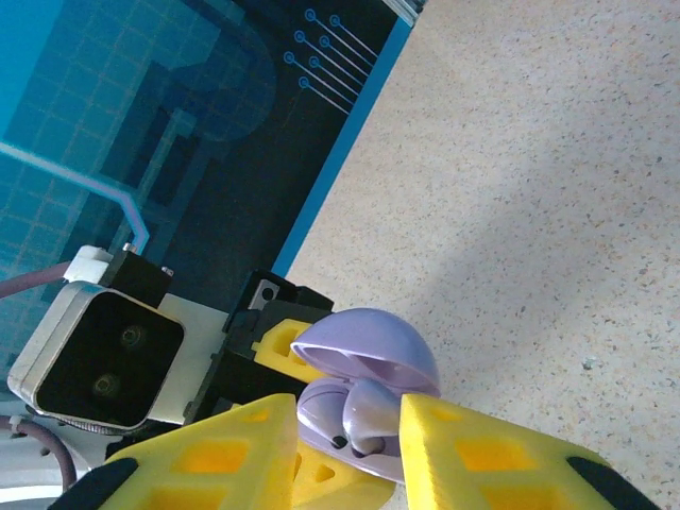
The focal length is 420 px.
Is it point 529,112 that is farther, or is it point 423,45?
point 423,45

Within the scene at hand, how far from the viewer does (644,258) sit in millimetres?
276

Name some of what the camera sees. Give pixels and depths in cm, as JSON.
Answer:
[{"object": "lilac earbud", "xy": [372, 409], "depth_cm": 9.7}]

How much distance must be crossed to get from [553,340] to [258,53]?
1.886ft

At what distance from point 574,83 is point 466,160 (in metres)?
0.117

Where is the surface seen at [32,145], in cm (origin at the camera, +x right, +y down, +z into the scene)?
(-40.5, -15.0, 53.9)

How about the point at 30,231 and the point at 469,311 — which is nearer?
the point at 469,311

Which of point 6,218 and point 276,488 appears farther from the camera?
point 6,218

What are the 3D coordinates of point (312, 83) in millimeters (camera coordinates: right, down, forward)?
(-47, -291, 686)

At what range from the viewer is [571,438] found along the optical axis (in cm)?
27.0

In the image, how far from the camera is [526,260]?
344 mm

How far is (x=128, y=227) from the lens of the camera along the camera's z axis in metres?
0.619

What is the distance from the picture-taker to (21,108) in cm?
52.3

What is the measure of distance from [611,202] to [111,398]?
337mm

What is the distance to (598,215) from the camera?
0.311 m

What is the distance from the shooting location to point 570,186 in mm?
338

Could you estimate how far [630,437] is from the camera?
246mm

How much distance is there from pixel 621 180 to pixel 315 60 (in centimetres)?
52.1
